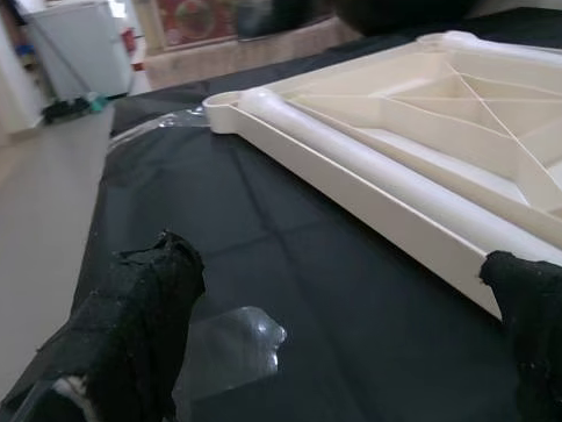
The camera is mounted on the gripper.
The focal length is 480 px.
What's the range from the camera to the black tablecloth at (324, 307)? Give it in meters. 0.249 meters
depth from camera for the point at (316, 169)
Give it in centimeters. 37.6 centimeters
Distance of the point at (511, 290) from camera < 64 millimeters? No
